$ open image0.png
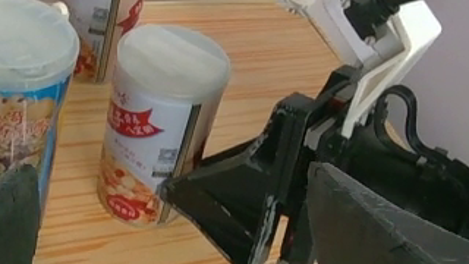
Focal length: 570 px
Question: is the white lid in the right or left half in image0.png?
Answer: left

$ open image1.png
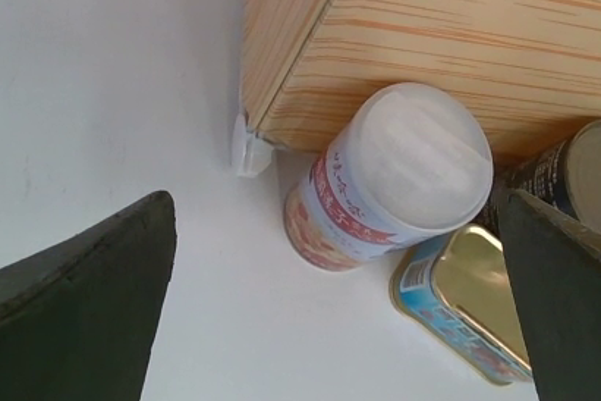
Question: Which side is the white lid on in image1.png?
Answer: right

